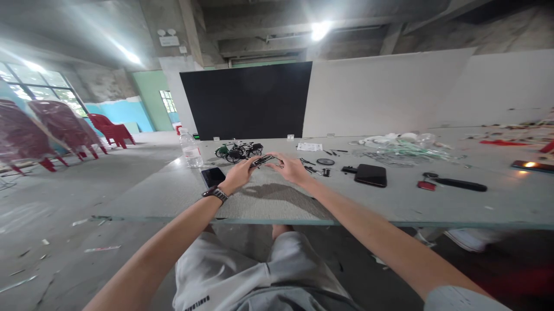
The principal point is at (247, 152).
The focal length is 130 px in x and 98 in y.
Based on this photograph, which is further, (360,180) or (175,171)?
(175,171)

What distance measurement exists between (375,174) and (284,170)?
352 millimetres

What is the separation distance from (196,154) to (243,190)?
0.301 meters

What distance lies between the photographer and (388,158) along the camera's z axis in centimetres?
59.5

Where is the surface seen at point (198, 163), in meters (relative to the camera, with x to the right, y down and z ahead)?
(-0.223, 0.066, 0.618)

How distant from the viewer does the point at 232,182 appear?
390mm

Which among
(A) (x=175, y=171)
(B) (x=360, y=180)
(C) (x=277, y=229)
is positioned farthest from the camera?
(C) (x=277, y=229)

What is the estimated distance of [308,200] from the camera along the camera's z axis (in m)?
0.363

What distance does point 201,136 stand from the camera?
1.044 metres

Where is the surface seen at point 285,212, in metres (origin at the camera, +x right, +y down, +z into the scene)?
(0.093, 0.192, 0.328)

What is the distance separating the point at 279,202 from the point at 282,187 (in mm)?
73

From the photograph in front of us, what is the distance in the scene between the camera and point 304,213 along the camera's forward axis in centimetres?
32.0

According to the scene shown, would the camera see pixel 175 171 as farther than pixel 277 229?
No

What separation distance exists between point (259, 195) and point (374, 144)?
802mm

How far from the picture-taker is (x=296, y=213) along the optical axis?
0.323 meters

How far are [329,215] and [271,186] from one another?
0.571 ft

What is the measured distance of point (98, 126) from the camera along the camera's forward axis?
3.273 meters

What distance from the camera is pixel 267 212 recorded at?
1.077 feet

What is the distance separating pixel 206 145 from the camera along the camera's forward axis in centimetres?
95.2

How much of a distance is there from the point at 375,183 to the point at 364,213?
0.226 m

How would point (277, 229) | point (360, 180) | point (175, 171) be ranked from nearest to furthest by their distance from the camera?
point (360, 180), point (175, 171), point (277, 229)

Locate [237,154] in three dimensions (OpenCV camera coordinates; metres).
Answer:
(-0.045, 0.007, 0.603)
